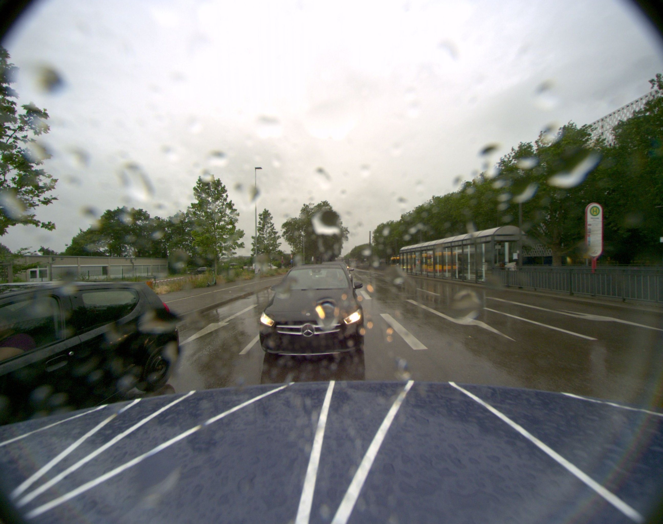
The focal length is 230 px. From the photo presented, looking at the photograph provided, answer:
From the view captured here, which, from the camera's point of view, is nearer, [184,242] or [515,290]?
[515,290]

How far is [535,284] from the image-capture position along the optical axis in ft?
31.2

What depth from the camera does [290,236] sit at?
60260mm

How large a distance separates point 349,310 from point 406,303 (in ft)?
18.7

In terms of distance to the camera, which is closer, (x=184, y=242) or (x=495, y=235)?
(x=495, y=235)

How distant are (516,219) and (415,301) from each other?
36.2 metres

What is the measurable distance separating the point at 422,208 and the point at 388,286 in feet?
165

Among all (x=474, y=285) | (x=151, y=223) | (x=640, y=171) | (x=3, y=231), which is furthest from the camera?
(x=151, y=223)

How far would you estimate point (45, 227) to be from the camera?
792 centimetres

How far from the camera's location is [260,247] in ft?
99.9

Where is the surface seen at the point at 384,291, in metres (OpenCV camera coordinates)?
(2.90, 1.50, 13.08)

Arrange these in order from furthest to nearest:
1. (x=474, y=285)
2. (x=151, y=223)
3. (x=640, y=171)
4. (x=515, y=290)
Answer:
1. (x=151, y=223)
2. (x=640, y=171)
3. (x=474, y=285)
4. (x=515, y=290)

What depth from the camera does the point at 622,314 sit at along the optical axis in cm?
618

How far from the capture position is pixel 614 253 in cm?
3814

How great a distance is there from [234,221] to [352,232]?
151 feet

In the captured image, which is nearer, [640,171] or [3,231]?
[3,231]

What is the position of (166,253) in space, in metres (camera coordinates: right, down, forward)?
(-43.63, -3.00, 61.07)

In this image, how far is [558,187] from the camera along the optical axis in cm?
2707

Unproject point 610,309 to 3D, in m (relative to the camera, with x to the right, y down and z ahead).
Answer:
(7.74, 1.25, 6.48)

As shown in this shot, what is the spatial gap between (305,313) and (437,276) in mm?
19552

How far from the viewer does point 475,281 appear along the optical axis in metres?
13.7

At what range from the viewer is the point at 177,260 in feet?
212

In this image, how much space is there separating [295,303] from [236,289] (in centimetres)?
1211
